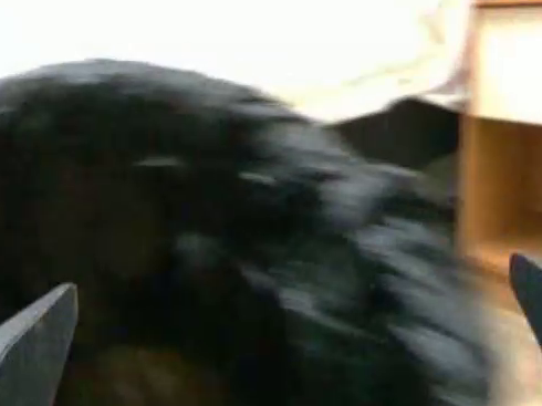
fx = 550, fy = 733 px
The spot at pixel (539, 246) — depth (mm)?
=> Around 1092 mm.
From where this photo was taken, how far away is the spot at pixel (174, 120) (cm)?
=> Around 22.7 cm.
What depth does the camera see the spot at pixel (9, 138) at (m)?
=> Around 0.222 m.
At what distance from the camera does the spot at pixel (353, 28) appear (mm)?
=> Around 835 mm.
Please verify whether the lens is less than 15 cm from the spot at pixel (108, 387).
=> No.
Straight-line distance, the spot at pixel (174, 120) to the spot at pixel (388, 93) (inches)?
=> Around 29.4 in.
